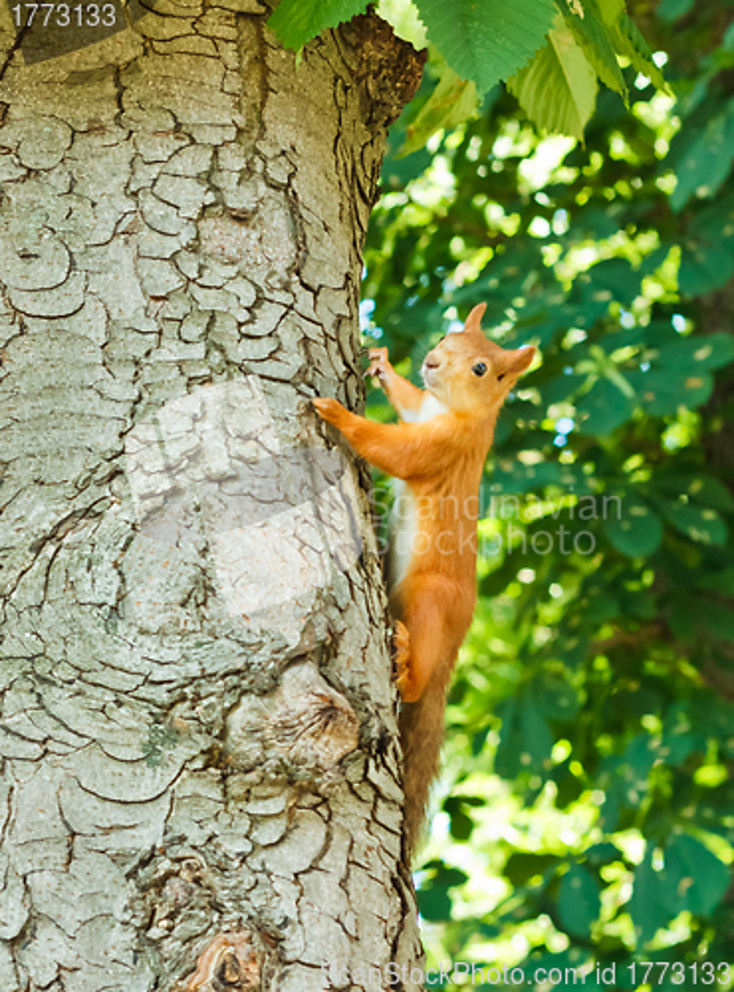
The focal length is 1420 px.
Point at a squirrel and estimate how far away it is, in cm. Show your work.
Position in the image: (431, 522)
Edge pixels: (411, 856), (475, 308)
Apparent size = √((475 − 411)² + (856 − 308)²) = 552 px
Real size ≈ 33.0 cm
Distance from the camera = focal length × real size ÷ apparent size = 1420 × 33.0 ÷ 552 = 84.9 cm
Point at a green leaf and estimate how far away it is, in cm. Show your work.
Position in the image: (558, 86)
Edge pixels: (558, 16), (558, 133)
Apparent size = 133 − 16 = 117 px
Real size ≈ 6.2 cm
Distance from the camera = focal length × real size ÷ apparent size = 1420 × 6.2 ÷ 117 = 75.2 cm
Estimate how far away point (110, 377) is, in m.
0.627
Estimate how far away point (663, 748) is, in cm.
111.7
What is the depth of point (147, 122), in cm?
65.8
